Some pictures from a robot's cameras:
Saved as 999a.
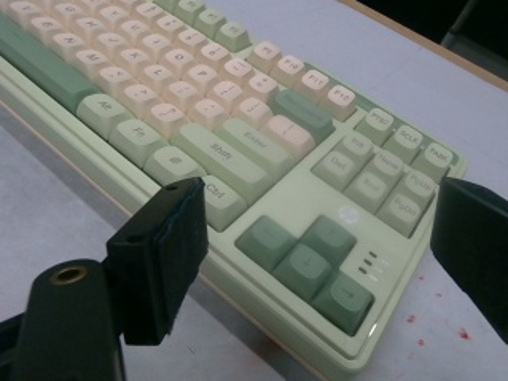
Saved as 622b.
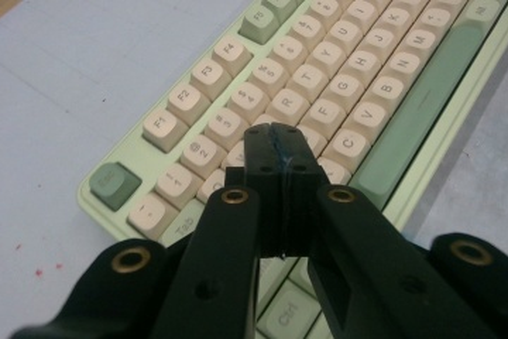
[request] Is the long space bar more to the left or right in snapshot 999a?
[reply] Left.
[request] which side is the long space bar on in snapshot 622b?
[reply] Right.
